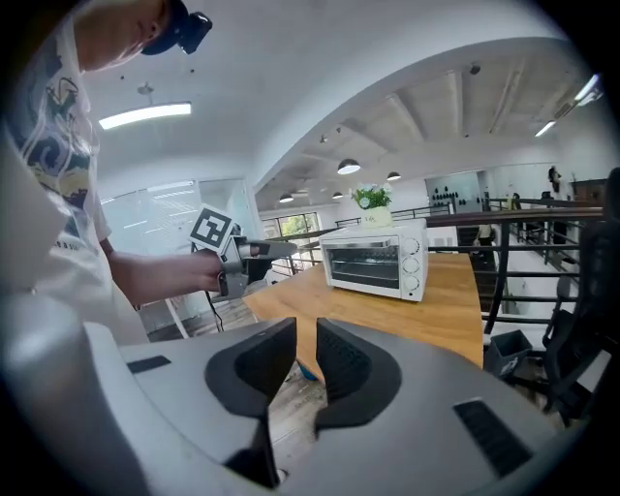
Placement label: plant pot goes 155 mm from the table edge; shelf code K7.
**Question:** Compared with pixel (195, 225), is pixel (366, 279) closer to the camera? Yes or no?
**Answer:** No.

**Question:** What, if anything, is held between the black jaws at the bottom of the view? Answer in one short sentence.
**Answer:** The jaws are empty and not holding anything.

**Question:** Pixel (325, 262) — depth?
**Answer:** Approximately 0.68 m.

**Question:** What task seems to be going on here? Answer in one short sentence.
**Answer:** Someone seems to be using hand-held grippers to work around a small countertop oven, though the exact task isn't clear.

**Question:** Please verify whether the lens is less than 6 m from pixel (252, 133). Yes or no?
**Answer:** Yes.

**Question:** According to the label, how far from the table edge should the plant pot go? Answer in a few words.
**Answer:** 155 mm

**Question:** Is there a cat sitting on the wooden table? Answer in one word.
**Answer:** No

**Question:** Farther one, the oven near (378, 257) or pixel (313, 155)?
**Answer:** Pixel (313, 155).

